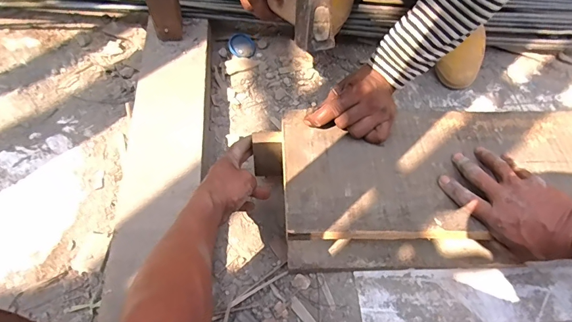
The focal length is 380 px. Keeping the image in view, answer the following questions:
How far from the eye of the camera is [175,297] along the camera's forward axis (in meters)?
0.268

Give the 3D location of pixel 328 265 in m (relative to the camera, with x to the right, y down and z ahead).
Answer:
(0.061, 0.151, 0.551)

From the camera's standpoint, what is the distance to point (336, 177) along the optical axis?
49.2cm

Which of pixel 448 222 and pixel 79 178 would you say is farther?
pixel 79 178

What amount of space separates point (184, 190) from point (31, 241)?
246mm

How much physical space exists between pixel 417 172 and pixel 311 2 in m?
0.264

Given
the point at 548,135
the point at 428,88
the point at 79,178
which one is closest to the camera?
the point at 548,135

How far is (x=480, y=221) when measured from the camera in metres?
0.456

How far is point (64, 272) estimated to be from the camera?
1.780 feet

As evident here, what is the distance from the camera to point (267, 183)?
0.636 meters

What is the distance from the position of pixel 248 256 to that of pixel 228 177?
172 mm

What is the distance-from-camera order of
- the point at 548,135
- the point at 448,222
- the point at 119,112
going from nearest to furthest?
the point at 448,222, the point at 548,135, the point at 119,112

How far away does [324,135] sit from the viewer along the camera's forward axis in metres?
0.527

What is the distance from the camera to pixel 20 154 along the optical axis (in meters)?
0.639

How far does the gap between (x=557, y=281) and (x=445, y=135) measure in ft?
0.951

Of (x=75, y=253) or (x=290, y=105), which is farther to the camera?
(x=290, y=105)

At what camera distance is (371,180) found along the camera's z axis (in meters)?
0.490

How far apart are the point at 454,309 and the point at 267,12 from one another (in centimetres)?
48.5

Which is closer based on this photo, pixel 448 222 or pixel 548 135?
pixel 448 222

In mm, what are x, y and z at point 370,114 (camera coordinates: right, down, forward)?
(111, -61, 502)

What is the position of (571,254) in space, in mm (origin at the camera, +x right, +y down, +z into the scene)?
(311, 102, 415)

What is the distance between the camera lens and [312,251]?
0.557 m

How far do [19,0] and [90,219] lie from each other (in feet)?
1.477
